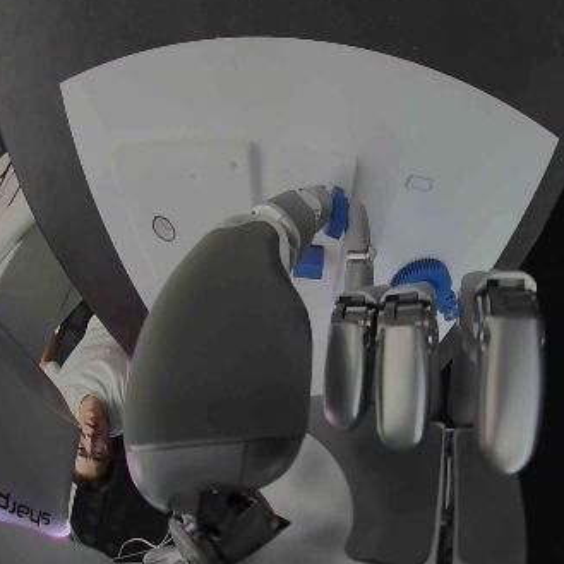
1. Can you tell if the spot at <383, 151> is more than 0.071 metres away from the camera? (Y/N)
Y.
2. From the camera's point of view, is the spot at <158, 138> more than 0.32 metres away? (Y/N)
N.
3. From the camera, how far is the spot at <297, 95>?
0.116 metres.
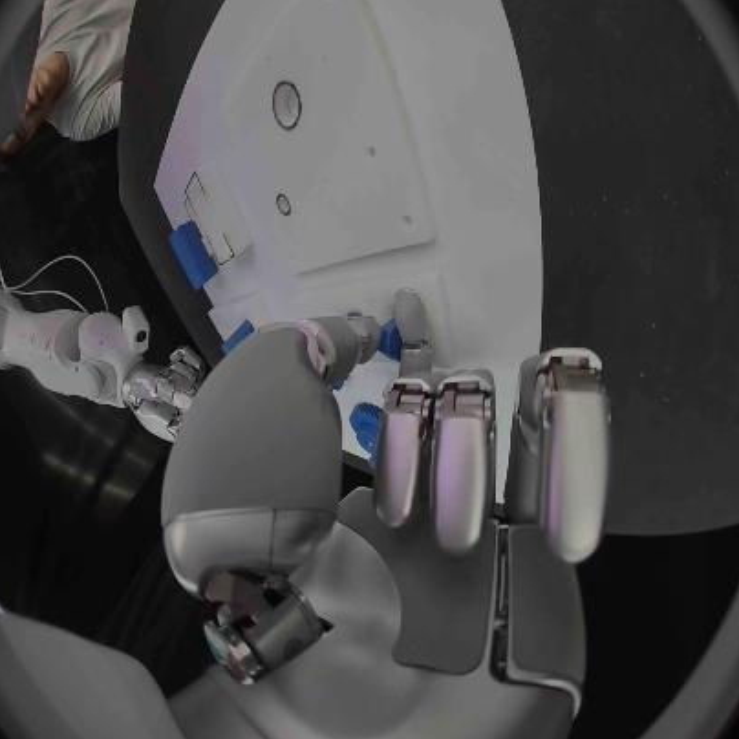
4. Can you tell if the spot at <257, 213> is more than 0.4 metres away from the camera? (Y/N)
N.
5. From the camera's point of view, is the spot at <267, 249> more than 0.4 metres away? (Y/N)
N.
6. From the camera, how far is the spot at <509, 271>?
0.107 metres.
